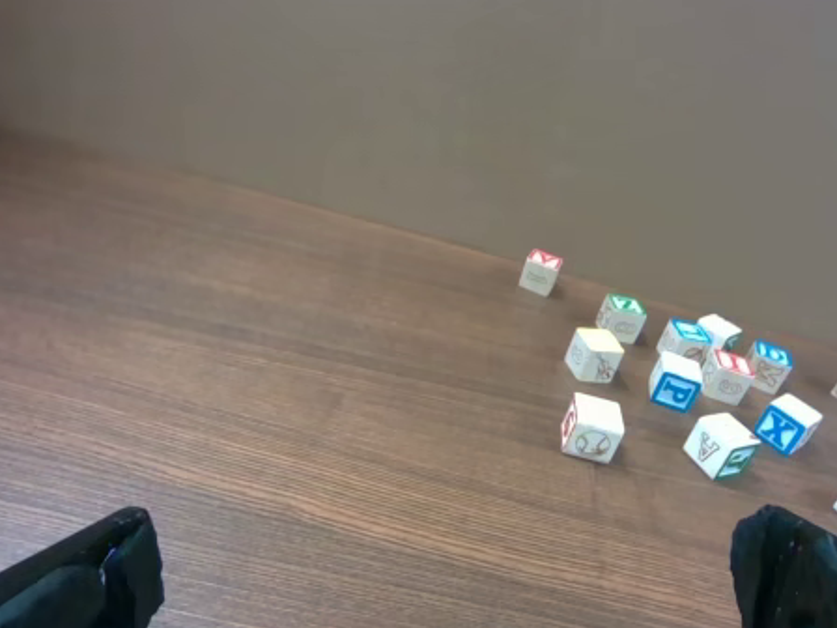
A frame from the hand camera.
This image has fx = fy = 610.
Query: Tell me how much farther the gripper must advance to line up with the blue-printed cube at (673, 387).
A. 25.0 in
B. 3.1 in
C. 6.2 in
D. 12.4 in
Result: D
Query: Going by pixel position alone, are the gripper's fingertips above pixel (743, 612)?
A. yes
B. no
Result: A
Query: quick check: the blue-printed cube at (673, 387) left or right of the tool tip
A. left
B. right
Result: B
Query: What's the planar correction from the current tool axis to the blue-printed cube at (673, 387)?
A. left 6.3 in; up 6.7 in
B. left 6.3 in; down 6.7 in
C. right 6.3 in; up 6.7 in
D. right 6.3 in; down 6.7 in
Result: D
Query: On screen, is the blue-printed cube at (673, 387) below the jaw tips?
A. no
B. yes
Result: A
